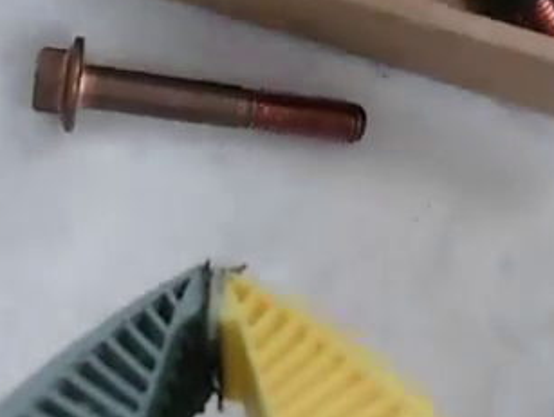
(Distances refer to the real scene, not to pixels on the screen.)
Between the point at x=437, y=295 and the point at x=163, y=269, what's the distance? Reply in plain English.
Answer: Straight-line distance, the point at x=437, y=295 to the point at x=163, y=269: 6.8 cm.
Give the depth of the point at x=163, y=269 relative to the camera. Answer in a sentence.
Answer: From the viewpoint of this photo, the point at x=163, y=269 is 19.1 cm away.
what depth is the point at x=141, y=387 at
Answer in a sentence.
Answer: In camera coordinates, the point at x=141, y=387 has a depth of 10.4 cm.
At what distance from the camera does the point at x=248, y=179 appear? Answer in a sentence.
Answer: The camera sees the point at x=248, y=179 at a depth of 19.7 cm.
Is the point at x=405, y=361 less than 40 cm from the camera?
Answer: Yes.
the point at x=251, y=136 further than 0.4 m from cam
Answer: No.
